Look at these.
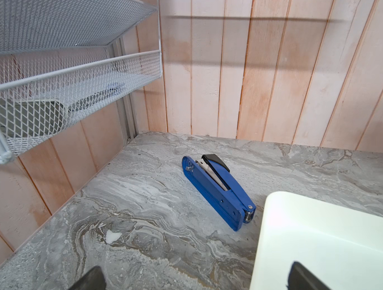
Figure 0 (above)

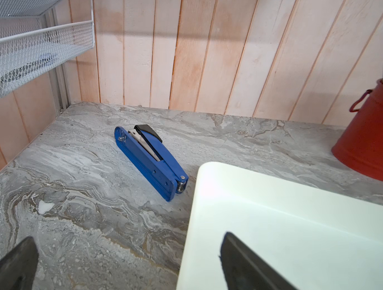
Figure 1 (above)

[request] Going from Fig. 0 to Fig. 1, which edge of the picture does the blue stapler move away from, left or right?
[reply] right
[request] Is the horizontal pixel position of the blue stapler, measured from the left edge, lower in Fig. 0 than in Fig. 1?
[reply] no
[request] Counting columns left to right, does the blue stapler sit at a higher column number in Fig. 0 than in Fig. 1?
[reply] yes
